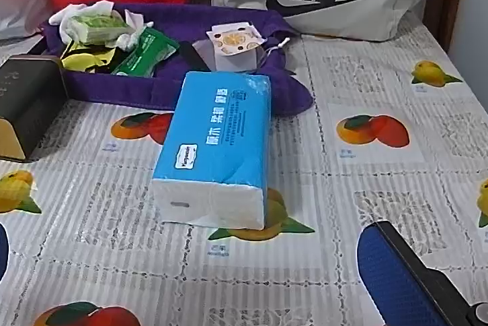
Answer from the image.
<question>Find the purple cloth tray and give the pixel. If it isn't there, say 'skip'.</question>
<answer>[107, 93]</answer>
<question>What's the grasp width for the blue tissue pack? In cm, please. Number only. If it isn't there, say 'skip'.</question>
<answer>8.8</answer>
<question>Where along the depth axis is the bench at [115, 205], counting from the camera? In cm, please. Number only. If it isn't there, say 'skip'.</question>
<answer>skip</answer>
